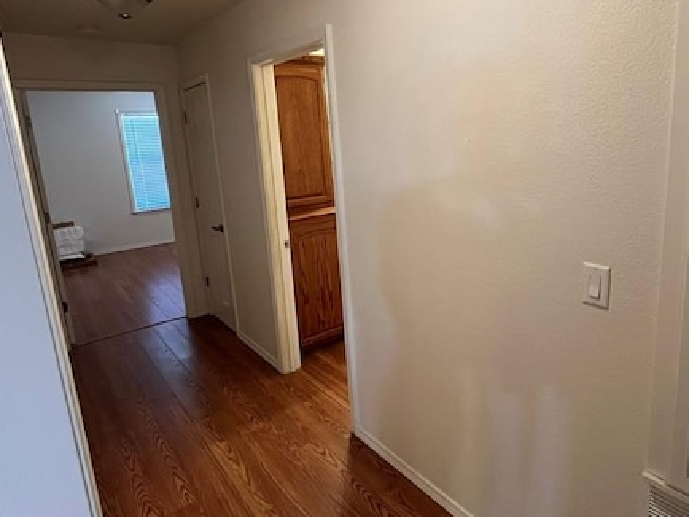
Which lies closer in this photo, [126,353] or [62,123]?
[126,353]

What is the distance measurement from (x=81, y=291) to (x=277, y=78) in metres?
3.74

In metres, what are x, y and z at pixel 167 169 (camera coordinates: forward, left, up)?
(4.03, 1.43, 0.75)

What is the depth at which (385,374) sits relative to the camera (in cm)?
220

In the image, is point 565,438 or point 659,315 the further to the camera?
point 565,438

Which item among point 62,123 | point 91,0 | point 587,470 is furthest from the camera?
point 62,123

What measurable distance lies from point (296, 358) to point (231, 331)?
96 centimetres

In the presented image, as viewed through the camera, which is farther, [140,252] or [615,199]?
[140,252]

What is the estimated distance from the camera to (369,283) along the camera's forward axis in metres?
2.16

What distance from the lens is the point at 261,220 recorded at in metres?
3.00

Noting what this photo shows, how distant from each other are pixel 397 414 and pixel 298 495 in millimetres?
540

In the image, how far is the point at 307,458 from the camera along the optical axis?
2385 millimetres

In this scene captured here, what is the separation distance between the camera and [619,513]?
1.29 metres

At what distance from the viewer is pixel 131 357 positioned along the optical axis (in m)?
3.72

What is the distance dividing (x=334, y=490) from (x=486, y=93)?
178cm

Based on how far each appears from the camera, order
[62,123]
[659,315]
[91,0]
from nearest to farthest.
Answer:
1. [659,315]
2. [91,0]
3. [62,123]

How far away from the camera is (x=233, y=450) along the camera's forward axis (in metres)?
2.50

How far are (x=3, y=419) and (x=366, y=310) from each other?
1.61 m

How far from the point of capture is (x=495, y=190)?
1.41 meters

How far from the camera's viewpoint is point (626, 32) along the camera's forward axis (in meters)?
0.99

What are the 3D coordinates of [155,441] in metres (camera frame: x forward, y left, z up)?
(2.66, 0.96, -0.94)

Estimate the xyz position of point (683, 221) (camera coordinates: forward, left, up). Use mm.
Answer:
(963, -762, 81)

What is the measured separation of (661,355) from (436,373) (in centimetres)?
92
